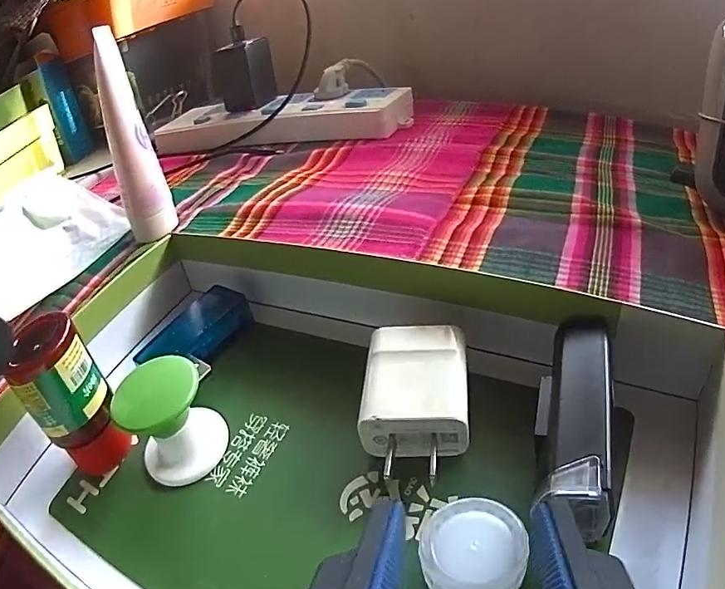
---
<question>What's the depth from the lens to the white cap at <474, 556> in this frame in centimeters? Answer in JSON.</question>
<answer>{"result_cm": 10.8}</answer>
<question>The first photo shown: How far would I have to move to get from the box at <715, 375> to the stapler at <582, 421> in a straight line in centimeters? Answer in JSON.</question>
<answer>{"result_cm": 5.4}</answer>
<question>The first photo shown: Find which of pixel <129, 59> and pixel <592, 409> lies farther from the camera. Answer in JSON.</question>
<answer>{"result": "pixel <129, 59>"}</answer>
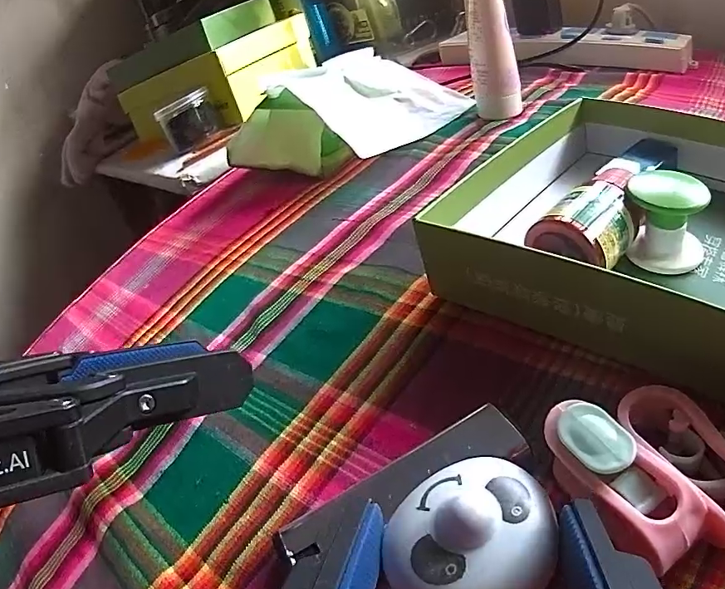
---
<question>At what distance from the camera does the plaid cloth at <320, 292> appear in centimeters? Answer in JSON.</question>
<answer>{"result_cm": 23.5}</answer>
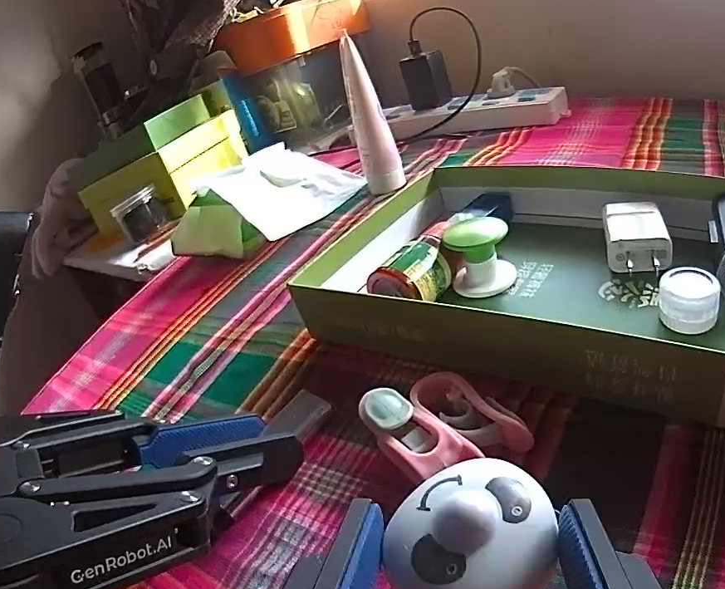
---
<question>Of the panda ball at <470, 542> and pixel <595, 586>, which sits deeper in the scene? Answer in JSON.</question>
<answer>{"result": "panda ball at <470, 542>"}</answer>
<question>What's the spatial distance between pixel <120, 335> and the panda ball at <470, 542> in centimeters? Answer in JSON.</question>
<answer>{"result_cm": 38.5}</answer>
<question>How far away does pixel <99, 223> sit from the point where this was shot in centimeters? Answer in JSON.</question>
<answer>{"result_cm": 78.4}</answer>
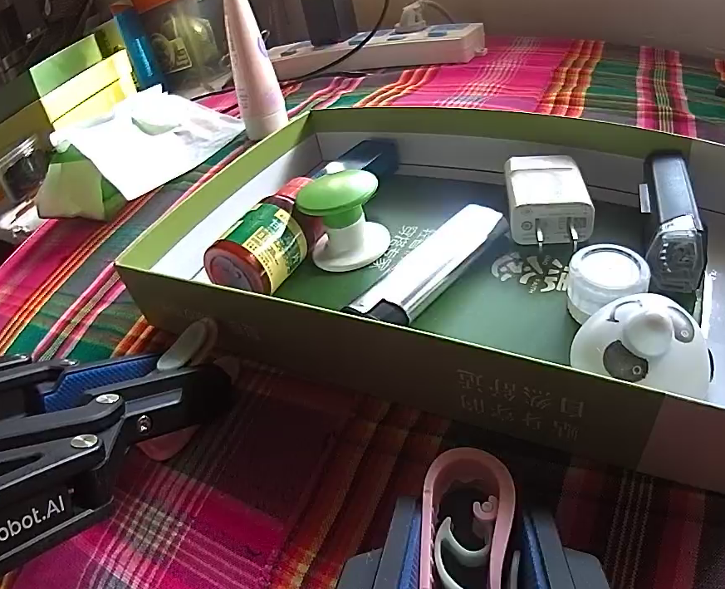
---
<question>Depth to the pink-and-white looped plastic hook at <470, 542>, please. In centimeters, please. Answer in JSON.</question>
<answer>{"result_cm": 10.6}</answer>
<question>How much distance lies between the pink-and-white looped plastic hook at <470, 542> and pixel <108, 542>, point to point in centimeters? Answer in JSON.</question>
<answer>{"result_cm": 12.1}</answer>
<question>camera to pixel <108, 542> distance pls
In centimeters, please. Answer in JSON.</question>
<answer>{"result_cm": 14.2}</answer>
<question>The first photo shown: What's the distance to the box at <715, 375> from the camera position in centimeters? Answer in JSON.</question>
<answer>{"result_cm": 13.2}</answer>
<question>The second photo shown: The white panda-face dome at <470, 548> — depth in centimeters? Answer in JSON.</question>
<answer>{"result_cm": 10.1}</answer>
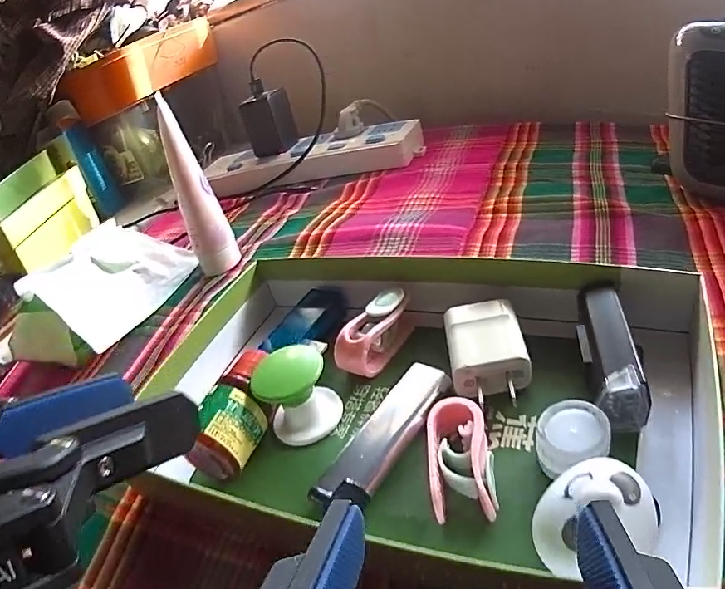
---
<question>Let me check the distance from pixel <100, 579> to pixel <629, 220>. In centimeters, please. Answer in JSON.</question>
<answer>{"result_cm": 36.8}</answer>
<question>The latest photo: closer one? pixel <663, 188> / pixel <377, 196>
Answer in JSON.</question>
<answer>{"result": "pixel <663, 188>"}</answer>
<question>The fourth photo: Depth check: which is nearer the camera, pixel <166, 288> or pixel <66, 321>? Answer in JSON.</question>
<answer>{"result": "pixel <166, 288>"}</answer>
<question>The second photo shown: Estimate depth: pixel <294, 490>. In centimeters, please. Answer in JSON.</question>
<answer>{"result_cm": 15.5}</answer>
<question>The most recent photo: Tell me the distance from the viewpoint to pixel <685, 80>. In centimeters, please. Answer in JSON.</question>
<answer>{"result_cm": 27.6}</answer>
